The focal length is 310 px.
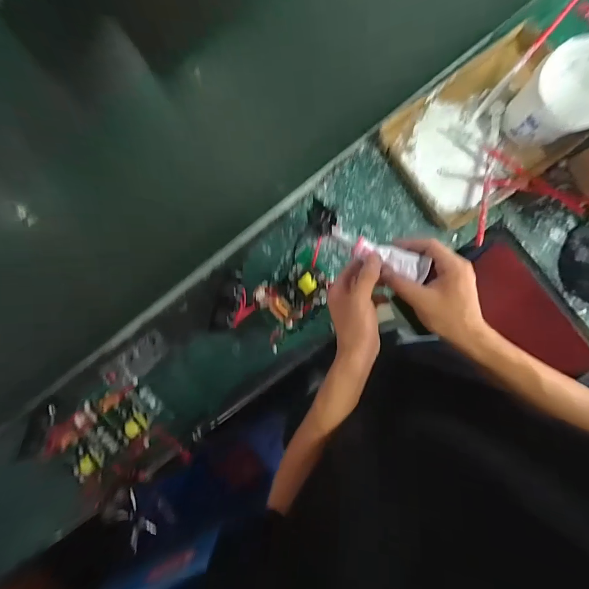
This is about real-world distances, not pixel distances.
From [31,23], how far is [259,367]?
0.839 m

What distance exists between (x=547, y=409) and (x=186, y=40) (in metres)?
1.057

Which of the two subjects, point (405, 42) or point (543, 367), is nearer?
point (543, 367)

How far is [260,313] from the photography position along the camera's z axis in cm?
64.3

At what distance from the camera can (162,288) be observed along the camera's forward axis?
2.689 feet

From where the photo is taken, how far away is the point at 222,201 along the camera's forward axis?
3.141ft

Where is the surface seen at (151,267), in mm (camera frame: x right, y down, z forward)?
(-358, -68, 780)

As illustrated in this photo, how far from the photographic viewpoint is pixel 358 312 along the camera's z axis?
0.353 m

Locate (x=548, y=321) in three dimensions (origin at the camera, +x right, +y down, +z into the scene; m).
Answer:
(0.687, 0.073, 0.840)

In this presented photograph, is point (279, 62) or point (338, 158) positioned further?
point (279, 62)

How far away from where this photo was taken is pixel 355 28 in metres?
0.931

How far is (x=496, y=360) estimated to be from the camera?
12.95 inches

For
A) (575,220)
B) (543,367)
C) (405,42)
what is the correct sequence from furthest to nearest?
(405,42) → (575,220) → (543,367)

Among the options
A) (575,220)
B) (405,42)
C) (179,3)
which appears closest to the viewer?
(575,220)

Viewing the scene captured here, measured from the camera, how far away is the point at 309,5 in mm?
900

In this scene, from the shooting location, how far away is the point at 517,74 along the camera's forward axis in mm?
582

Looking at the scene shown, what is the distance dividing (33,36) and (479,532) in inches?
42.91

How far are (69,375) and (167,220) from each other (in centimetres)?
42.9

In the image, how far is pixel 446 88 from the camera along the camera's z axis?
0.616 m

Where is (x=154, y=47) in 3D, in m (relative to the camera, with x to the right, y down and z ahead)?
(-0.338, -0.598, 0.753)

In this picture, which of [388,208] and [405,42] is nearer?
[388,208]

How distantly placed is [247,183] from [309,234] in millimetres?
481

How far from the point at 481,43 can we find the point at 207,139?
2.210 ft
